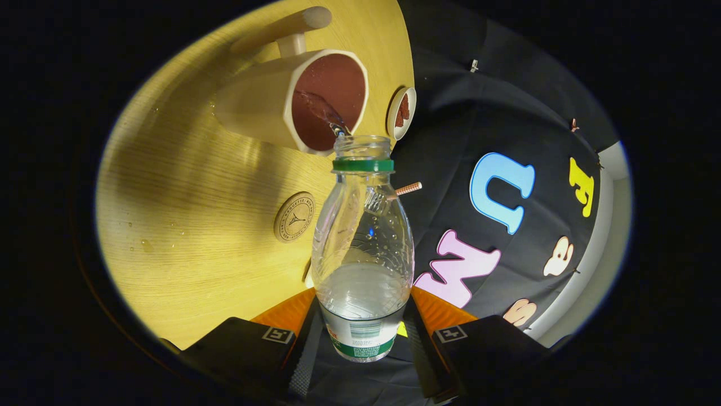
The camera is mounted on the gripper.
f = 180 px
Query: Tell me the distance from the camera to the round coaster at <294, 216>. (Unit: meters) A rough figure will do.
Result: 0.28 meters
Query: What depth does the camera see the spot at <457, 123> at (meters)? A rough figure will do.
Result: 0.66 meters
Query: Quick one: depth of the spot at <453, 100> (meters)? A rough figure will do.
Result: 0.66 meters
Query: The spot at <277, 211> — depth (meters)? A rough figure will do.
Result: 0.25 meters
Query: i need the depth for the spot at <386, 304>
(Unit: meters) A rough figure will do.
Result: 0.09 meters
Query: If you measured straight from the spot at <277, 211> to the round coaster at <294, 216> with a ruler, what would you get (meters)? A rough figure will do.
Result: 0.03 meters
